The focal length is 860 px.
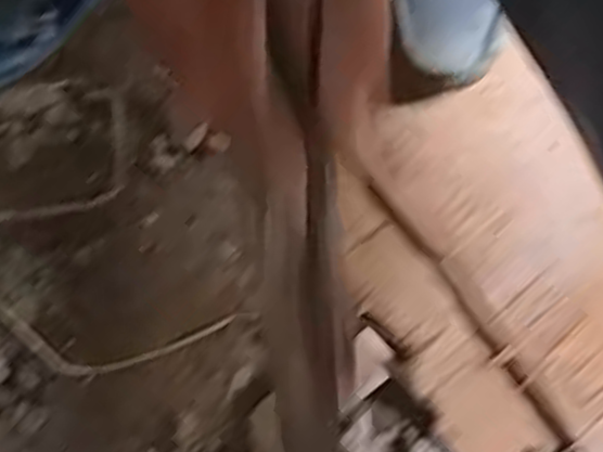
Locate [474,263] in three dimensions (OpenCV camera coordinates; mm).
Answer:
(112, 25, 590)

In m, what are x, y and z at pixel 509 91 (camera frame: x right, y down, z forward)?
(0.143, -0.094, 0.629)

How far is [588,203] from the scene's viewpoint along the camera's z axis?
1.961 ft

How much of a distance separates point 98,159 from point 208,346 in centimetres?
15.5

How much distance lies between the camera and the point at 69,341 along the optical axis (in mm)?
546

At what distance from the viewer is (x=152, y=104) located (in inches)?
24.38

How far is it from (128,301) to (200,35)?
0.672 ft

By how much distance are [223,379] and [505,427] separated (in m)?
0.18

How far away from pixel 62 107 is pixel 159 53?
0.268ft

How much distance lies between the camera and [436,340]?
0.57 meters

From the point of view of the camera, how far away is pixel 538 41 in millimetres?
483

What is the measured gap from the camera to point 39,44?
1.408ft

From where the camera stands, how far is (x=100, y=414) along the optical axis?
1.750 feet

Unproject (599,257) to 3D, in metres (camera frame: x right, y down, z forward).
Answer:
(0.190, 0.021, 0.588)

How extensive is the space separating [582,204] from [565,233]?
2.3 centimetres

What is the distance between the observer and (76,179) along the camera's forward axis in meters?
0.59

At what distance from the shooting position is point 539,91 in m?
0.63
